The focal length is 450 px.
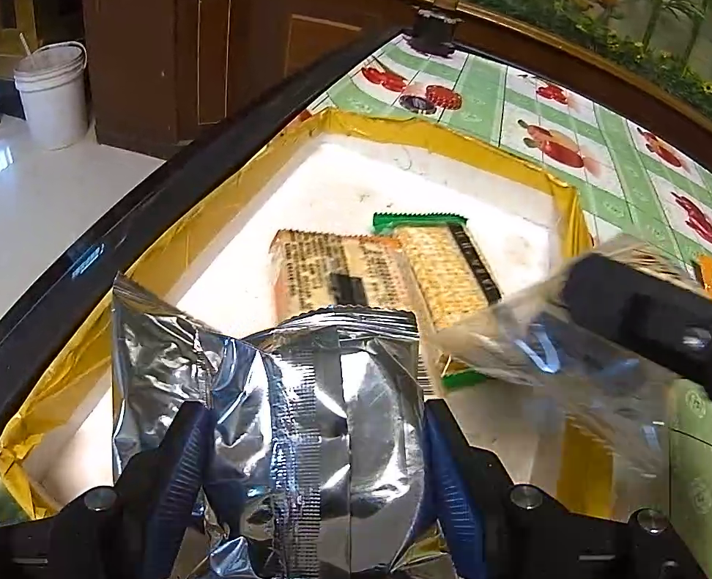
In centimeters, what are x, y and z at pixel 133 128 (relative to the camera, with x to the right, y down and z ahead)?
(-81.2, -60.4, 145.6)

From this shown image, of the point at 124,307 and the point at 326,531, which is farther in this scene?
the point at 124,307

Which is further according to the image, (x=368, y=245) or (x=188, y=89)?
(x=188, y=89)

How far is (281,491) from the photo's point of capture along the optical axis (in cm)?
9.7

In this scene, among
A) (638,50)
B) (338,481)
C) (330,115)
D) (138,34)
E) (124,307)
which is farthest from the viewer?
(138,34)

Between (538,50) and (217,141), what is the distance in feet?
3.753

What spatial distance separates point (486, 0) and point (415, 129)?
3.699ft

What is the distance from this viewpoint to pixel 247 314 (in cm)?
20.5

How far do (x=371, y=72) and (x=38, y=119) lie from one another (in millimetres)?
1627

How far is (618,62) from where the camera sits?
3.443 ft

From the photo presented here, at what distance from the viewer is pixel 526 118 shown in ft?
1.523

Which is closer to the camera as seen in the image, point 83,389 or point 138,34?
point 83,389

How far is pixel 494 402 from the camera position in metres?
0.198

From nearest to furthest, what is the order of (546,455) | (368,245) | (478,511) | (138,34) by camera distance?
(478,511) < (546,455) < (368,245) < (138,34)

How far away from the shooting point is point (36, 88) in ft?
4.159

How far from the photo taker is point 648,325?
3.39 inches

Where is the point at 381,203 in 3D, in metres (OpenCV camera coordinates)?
(0.016, -0.055, 0.285)

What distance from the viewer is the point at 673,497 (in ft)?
0.588

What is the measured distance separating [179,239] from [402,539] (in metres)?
0.149

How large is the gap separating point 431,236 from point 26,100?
1.845 metres

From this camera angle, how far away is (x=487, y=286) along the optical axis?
22.3 centimetres

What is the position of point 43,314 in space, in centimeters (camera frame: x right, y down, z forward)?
(-14.6, 1.2, 17.6)

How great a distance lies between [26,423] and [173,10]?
1.404 m
